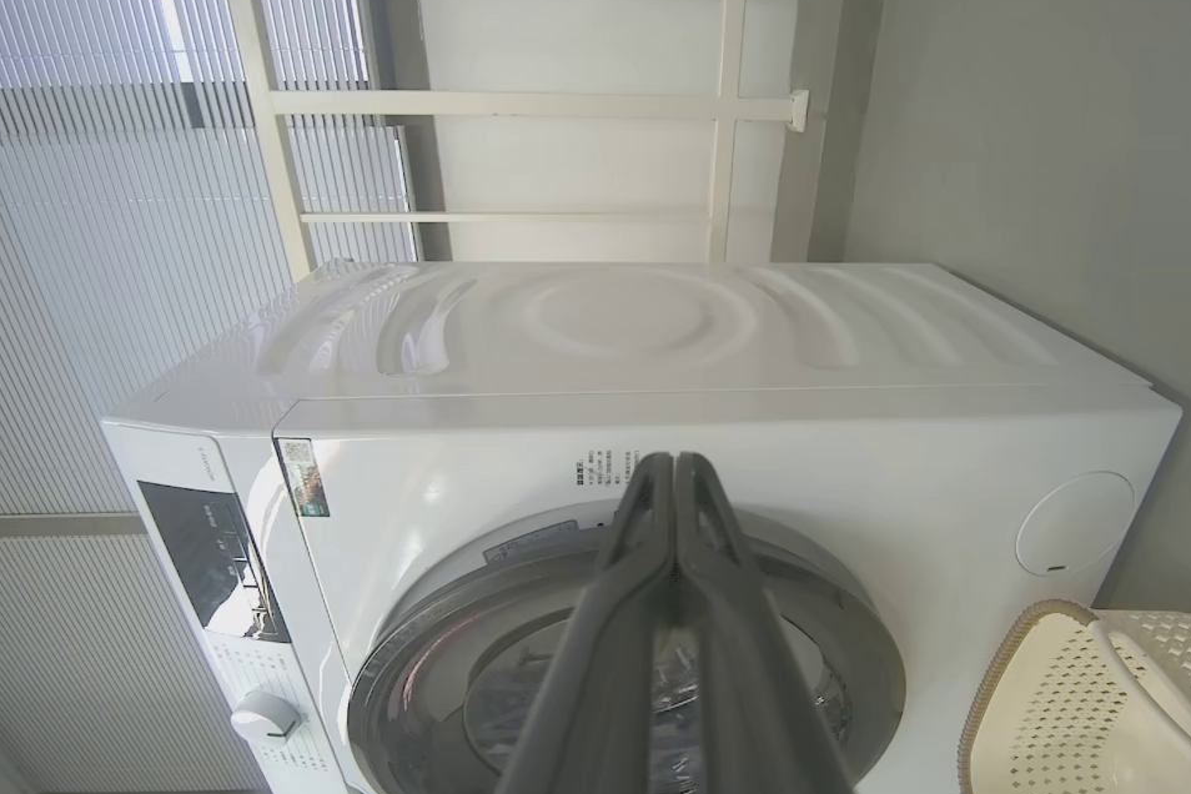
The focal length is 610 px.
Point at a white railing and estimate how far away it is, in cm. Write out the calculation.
Pixel: (728, 107)
Edge pixels: (249, 100), (738, 80)
Size in pixels = √((738 − 249)² + (100 − 80)²) = 489 px
Physical size ≈ 80.5 cm
Distance = focal length × physical size ÷ size in pixels = 610 × 80.5 ÷ 489 = 100.4 cm
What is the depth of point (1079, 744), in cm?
52.6
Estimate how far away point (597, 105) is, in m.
1.042
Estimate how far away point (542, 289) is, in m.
0.653
